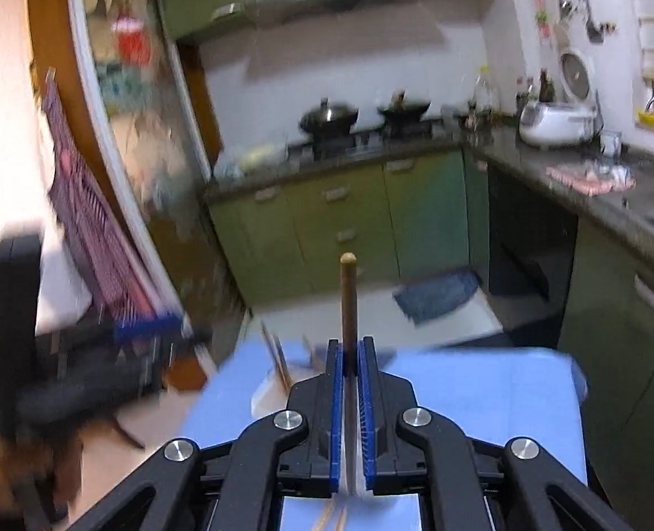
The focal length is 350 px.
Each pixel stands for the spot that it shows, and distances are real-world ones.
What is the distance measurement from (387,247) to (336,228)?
11.15 inches

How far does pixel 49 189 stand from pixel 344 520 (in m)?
1.306

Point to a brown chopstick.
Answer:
(349, 297)

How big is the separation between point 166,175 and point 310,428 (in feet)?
4.931

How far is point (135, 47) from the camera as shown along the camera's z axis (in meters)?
1.096

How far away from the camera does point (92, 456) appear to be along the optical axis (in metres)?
1.269

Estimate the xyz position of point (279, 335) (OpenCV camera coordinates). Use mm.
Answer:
(-255, 371, 1817)

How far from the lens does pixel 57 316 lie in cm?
90.4

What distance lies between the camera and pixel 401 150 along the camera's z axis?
1513mm

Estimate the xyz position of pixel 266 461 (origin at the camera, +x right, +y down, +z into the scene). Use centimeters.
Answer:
(-1.3, 4.1, 6.4)

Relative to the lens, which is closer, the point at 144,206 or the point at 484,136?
the point at 144,206

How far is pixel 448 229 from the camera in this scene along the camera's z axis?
1.723 meters

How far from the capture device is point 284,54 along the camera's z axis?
175.2 centimetres

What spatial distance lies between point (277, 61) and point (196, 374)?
1.736 metres

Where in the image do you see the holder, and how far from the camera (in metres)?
(269, 393), 0.349 metres

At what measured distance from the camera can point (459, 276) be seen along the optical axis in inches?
73.26

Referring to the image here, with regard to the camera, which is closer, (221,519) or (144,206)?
(221,519)

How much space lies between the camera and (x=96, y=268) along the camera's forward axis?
104.8cm

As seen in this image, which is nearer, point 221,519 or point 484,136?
point 221,519
